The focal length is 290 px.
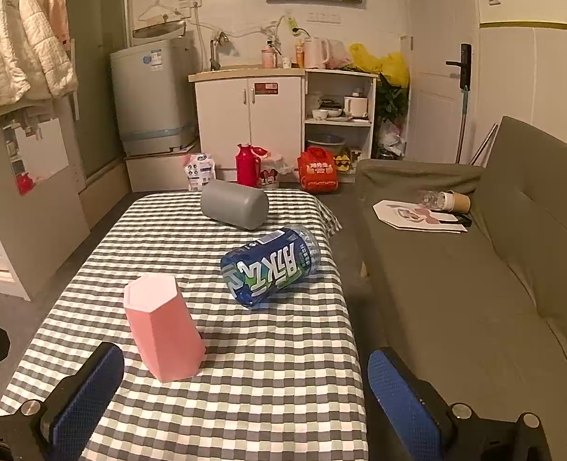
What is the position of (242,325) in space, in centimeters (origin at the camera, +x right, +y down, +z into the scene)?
(-4.5, 10.7, 31.7)

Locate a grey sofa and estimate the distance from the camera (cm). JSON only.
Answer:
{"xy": [486, 284], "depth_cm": 69.8}

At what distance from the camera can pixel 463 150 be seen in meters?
1.276

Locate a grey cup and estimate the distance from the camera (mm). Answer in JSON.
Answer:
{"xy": [234, 210], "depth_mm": 473}

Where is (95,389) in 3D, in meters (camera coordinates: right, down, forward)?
(-0.058, 0.049, 0.067)

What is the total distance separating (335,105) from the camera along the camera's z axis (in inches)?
80.09

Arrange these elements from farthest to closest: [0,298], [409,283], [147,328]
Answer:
[0,298]
[409,283]
[147,328]

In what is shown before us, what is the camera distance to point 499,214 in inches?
33.22

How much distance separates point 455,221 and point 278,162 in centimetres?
113.2

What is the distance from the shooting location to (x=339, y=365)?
26.8 cm

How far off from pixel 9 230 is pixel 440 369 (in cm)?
155.6

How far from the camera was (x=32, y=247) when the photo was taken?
3.254 feet

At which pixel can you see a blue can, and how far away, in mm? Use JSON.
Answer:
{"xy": [272, 264], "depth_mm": 327}

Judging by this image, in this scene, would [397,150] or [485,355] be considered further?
[397,150]

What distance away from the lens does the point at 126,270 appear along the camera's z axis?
0.396 m

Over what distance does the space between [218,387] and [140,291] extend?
0.387ft

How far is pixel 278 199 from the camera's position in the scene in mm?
606

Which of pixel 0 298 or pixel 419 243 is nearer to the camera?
pixel 419 243

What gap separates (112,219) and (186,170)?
0.591m

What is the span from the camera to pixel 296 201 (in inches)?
23.42
